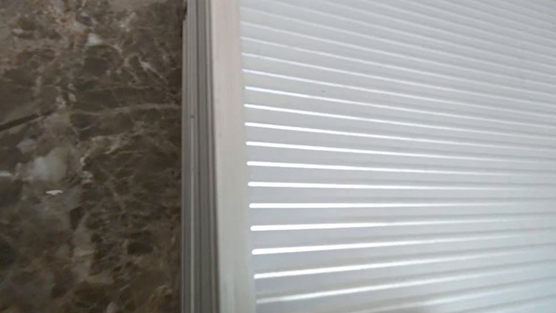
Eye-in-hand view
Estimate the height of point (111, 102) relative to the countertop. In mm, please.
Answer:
Its height is 0 millimetres.
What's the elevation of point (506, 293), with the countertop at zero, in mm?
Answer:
Its height is 64 millimetres.
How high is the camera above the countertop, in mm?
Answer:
It's 149 millimetres up.
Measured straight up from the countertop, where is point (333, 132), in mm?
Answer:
Its height is 63 millimetres.
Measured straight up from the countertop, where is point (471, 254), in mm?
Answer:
Its height is 63 millimetres.
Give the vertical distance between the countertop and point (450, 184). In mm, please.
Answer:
It's 64 millimetres up.
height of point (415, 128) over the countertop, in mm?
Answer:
It's 63 millimetres up.
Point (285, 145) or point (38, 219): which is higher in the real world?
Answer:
Point (285, 145) is higher.
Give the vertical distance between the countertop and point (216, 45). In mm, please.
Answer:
Its height is 65 millimetres.
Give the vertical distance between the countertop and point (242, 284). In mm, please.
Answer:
It's 64 millimetres up.
